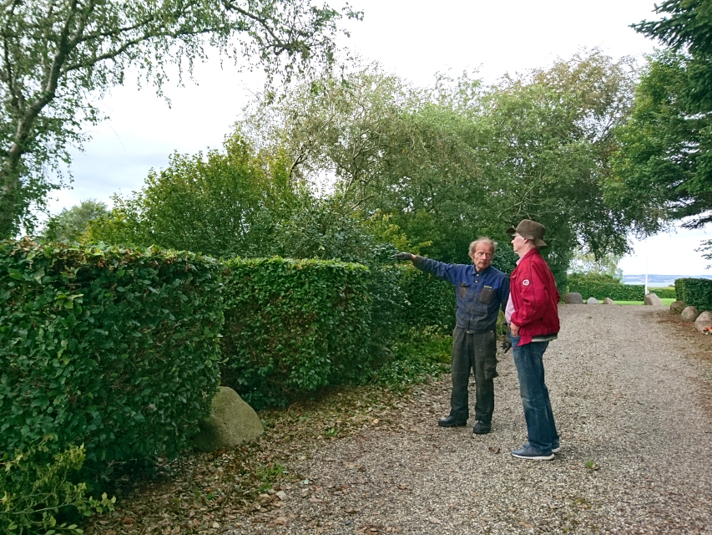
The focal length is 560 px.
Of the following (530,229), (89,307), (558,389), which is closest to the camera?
(89,307)

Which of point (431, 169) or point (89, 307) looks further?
point (431, 169)

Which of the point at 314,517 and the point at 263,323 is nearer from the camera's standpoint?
the point at 314,517

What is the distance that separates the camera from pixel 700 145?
520 inches

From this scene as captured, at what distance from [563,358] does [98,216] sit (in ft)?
36.3

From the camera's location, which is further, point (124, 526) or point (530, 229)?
point (530, 229)

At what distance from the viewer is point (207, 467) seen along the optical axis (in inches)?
185

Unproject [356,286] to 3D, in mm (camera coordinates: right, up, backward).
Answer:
(9, -240, -7143)

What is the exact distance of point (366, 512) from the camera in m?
3.87

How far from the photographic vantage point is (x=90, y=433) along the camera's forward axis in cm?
362

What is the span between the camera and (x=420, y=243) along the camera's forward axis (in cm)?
1569

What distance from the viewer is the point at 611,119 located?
27.3 metres

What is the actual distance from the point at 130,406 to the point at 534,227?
11.6 feet

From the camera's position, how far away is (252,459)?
16.1 feet

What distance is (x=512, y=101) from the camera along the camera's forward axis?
899 inches

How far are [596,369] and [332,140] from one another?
1125cm

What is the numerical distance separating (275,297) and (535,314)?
2996 mm

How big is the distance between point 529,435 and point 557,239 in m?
22.2

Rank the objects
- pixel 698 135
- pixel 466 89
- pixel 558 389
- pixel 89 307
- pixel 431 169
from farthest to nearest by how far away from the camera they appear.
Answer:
pixel 466 89
pixel 431 169
pixel 698 135
pixel 558 389
pixel 89 307

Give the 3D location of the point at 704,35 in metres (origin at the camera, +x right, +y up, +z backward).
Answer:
(6.85, 4.55, -11.15)

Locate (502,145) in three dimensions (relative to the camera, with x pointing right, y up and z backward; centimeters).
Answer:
(592, 493, -2285)

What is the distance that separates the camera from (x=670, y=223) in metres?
25.9

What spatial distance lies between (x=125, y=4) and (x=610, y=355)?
11.2 meters
